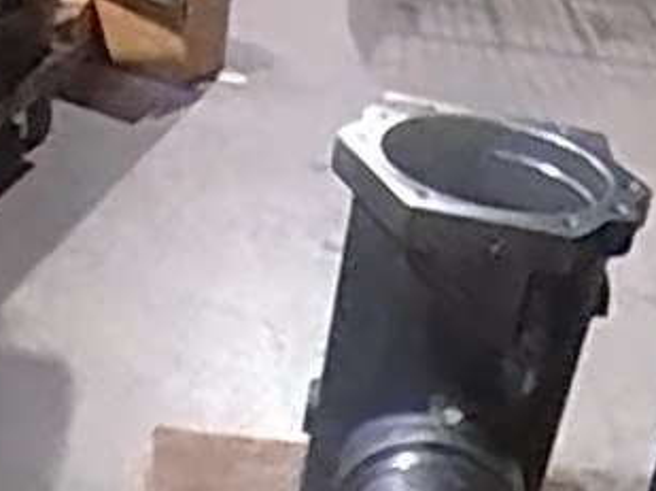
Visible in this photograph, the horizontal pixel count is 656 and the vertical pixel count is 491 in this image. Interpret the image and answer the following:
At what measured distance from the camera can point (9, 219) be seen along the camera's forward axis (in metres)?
2.92

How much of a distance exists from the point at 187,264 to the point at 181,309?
0.18m

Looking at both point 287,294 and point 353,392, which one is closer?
point 353,392

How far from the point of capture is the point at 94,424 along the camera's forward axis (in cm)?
213.9

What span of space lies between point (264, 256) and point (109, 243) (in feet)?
0.97

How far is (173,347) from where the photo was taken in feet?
8.00

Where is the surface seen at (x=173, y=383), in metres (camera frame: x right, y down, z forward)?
(-0.248, 0.221, 2.318)

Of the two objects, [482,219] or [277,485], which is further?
[277,485]

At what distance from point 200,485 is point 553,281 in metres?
0.49

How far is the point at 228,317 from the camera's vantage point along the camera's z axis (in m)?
2.54

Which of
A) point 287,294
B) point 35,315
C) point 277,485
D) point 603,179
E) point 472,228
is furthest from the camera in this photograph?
point 287,294

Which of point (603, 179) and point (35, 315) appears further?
point (35, 315)

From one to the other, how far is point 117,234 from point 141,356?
0.48m

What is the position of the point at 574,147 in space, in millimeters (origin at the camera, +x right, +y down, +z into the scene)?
(162, -64, 975)

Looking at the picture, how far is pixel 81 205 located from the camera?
290.7cm

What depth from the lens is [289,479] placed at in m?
1.27

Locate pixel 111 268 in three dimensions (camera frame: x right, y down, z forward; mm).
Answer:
(-399, 43, 2672)

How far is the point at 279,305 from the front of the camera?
2.60 meters

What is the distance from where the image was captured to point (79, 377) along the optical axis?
223.7cm

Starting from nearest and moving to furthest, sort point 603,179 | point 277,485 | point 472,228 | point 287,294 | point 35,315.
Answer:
point 472,228
point 603,179
point 277,485
point 35,315
point 287,294

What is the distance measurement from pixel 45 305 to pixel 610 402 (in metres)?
1.09

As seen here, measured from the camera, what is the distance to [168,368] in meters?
2.34

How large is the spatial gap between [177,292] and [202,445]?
1.33m
